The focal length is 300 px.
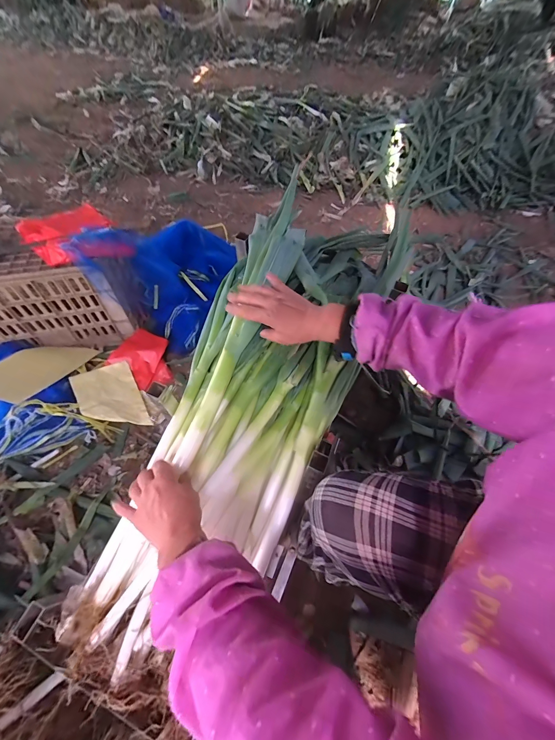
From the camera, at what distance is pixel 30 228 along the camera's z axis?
2.813ft

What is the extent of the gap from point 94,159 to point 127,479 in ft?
6.36

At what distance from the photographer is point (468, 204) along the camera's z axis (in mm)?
1668

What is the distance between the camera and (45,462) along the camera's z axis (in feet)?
2.70

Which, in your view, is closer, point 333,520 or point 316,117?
point 333,520

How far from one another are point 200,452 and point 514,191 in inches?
87.98

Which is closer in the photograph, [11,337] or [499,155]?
[11,337]

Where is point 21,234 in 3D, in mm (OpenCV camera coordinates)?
(-747, -394, 869)

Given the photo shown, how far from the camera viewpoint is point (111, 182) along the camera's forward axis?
167.1cm

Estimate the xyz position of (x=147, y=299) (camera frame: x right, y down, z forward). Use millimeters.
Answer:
(-477, -258, 1094)

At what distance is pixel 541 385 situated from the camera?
0.856ft

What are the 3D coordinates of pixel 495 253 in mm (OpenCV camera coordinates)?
(1044, -559, 1430)

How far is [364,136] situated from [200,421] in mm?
2095

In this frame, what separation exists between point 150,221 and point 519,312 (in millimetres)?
1622

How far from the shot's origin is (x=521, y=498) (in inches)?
9.59

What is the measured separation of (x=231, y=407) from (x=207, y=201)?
1.51m

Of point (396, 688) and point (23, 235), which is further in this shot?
point (23, 235)

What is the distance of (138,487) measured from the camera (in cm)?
41.9

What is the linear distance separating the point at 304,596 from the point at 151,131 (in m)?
2.43

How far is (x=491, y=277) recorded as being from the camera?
1297 millimetres

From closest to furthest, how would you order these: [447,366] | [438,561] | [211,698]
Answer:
1. [211,698]
2. [438,561]
3. [447,366]

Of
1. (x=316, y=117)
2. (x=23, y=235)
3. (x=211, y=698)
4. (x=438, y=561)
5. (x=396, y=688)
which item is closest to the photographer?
(x=211, y=698)

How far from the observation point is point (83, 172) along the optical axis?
5.589 feet
